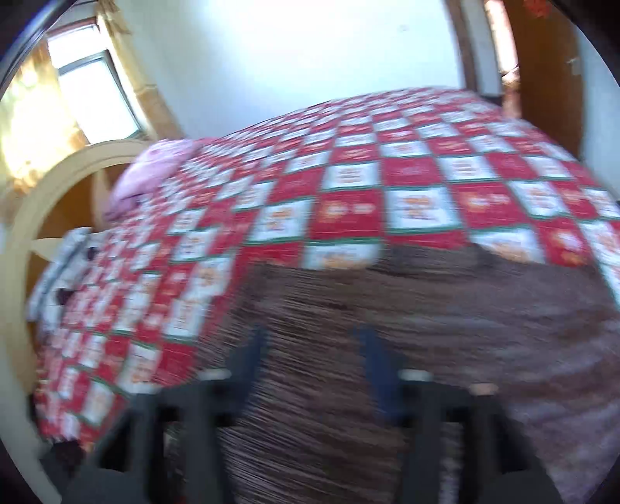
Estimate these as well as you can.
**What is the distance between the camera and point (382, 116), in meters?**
Estimated at 0.585 m.

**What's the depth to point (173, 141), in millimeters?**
I'd say 1173 mm.

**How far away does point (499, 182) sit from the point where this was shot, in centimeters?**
Close to 25.4 cm.

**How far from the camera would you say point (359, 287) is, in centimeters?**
Maybe 21.7 cm.

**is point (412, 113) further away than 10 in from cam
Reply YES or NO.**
YES

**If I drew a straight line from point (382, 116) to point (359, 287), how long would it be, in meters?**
~0.618 m

